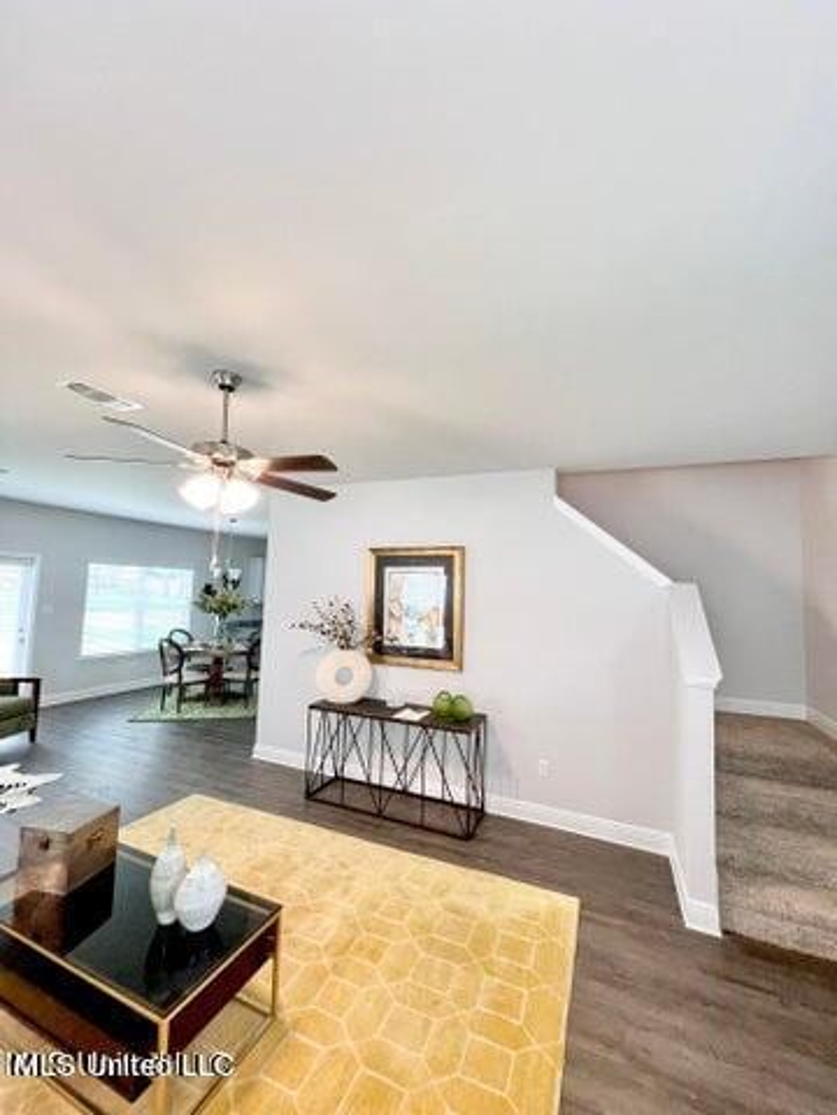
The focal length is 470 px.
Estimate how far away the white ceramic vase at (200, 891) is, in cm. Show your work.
Edges: (216, 864), (183, 929)
Real span ≈ 26.0 cm
Span in pixels = sqrt((216 - 183)^2 + (929 - 864)^2) = 73 px
Distance = focal length * real span / span in pixels = 470 * 26.0 / 73 = 167.4 cm
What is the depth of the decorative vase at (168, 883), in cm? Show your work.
Edges: (176, 833), (157, 923)
Real span ≈ 34.0 cm
Span in pixels = sqrt((176 - 157)^2 + (923 - 833)^2) = 92 px
Distance = focal length * real span / span in pixels = 470 * 34.0 / 92 = 173.7 cm
